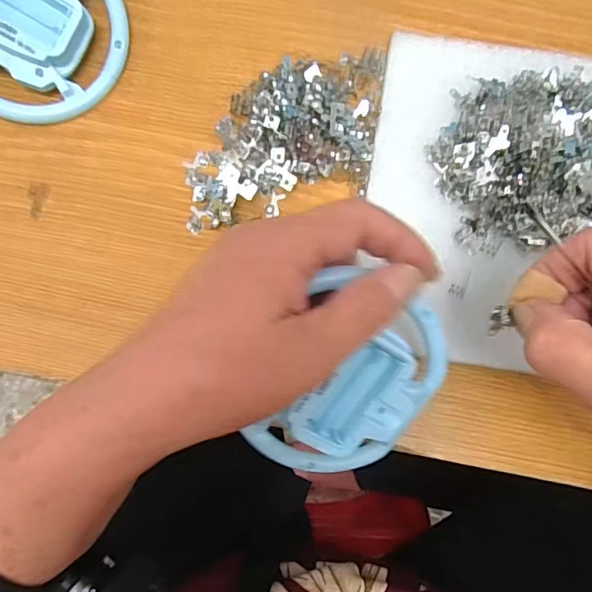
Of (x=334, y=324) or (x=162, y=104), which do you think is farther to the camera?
(x=162, y=104)

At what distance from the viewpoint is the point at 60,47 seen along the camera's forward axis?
30.0cm

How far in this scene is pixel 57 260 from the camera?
299 millimetres

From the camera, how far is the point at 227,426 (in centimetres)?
19.2

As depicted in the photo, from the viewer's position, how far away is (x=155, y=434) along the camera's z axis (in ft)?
0.60

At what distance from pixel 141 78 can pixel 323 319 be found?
213 mm

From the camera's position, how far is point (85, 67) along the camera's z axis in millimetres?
317

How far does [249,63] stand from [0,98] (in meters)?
0.14

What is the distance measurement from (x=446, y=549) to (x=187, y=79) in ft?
1.44

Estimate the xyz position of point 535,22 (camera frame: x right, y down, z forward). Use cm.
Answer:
(14.6, -16.4, 33.6)

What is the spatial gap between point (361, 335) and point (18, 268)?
8.22 inches

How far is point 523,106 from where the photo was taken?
29.3 cm

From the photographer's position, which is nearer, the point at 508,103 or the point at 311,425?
the point at 311,425

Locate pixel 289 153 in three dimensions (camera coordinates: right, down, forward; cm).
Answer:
(-0.4, -7.9, 30.4)

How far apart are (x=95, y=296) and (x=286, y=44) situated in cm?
18.6

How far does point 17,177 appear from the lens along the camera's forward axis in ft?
1.00

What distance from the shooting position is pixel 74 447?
0.591 ft

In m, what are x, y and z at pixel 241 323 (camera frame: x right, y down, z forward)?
(-0.019, 0.010, 0.184)

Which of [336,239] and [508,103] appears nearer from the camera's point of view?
[336,239]

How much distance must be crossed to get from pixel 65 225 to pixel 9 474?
6.32 inches

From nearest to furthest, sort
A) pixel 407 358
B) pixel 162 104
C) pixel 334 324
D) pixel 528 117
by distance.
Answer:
pixel 334 324 < pixel 407 358 < pixel 528 117 < pixel 162 104

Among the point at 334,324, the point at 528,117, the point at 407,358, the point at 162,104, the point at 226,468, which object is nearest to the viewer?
the point at 334,324

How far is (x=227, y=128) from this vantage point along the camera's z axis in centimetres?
31.2
